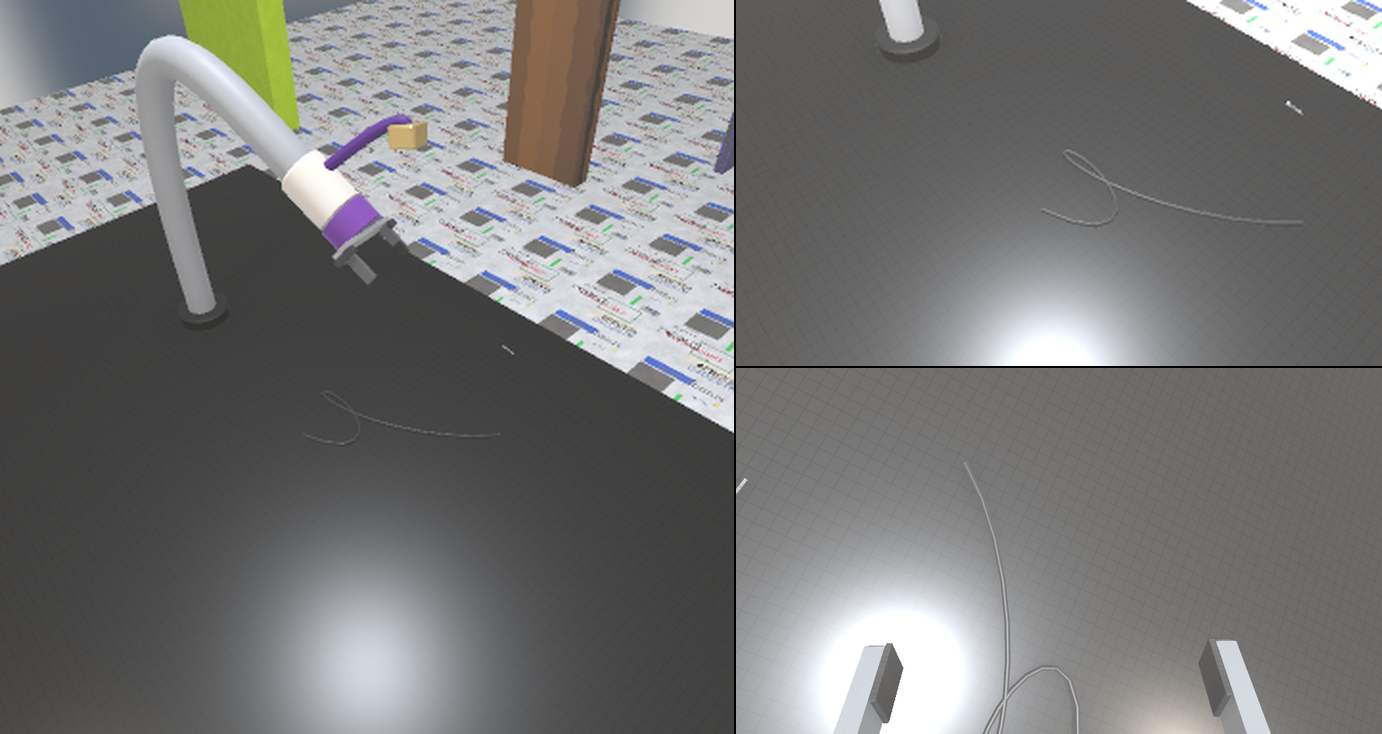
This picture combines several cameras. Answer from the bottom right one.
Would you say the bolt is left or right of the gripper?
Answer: My answer: left.
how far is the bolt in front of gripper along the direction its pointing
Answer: The bolt: 21.4 cm.
